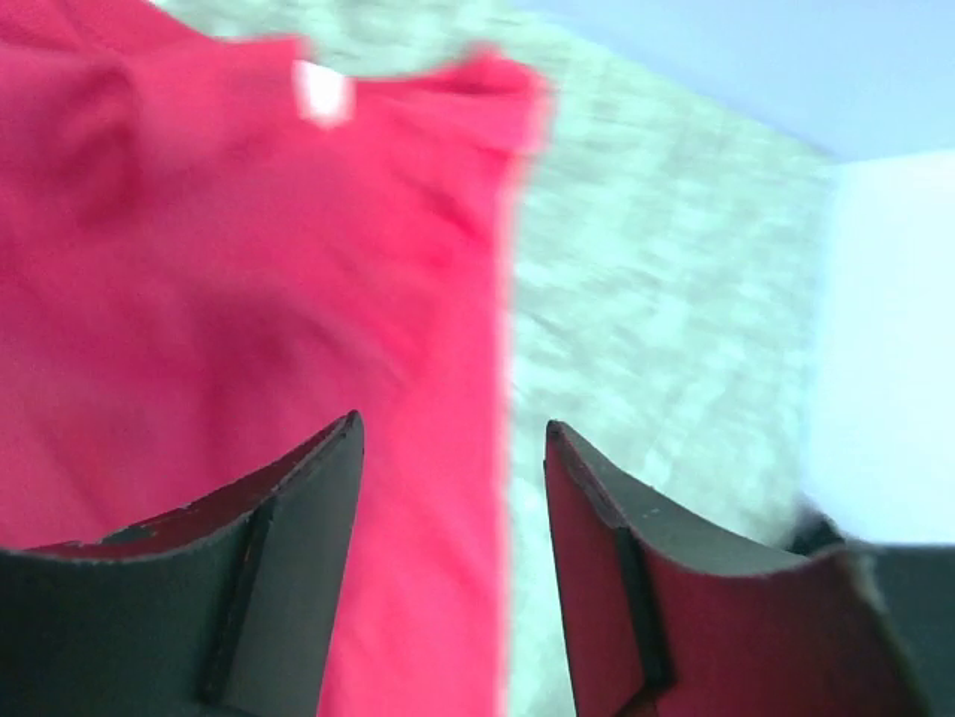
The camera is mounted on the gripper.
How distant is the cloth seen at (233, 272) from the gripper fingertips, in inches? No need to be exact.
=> 4 inches.
